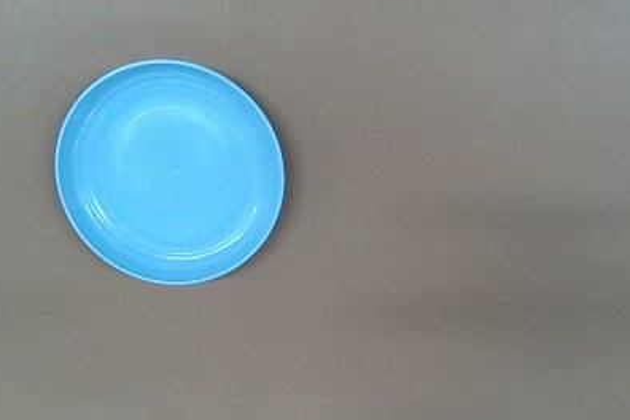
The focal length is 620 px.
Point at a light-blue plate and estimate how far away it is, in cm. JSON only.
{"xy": [169, 167], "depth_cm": 55.4}
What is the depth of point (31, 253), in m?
0.58
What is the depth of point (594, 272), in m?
0.60
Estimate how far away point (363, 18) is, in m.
0.53
